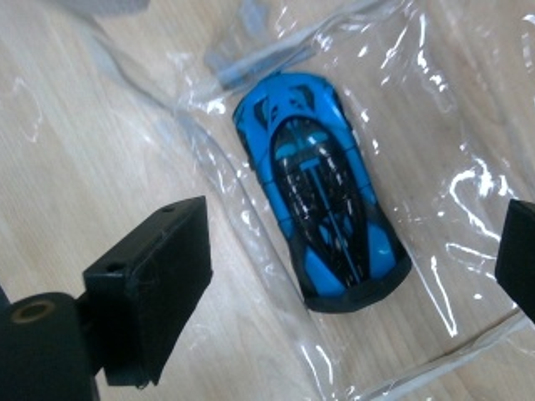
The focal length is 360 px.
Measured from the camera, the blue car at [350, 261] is 21.7 centimetres away.
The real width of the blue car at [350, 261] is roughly 6.1 centimetres.
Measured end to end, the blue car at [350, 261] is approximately 15.0 centimetres.
